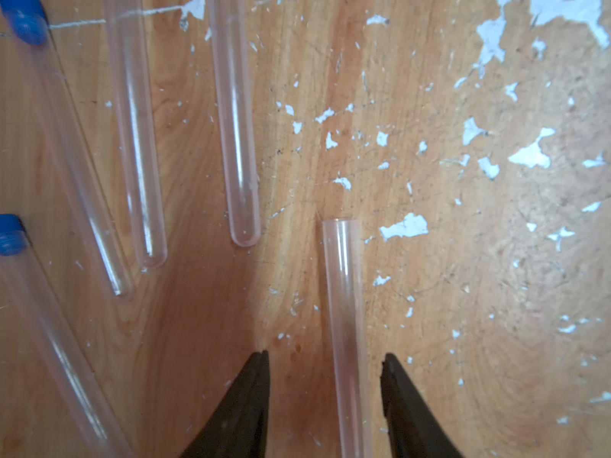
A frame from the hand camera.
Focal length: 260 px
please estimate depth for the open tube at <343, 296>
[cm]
12.0
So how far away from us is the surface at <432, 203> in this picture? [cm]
10.4
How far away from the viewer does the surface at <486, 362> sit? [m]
0.104
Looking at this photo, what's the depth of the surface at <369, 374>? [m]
0.120
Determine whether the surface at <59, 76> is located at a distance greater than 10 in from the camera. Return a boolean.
false
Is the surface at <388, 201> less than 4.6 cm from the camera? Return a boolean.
false
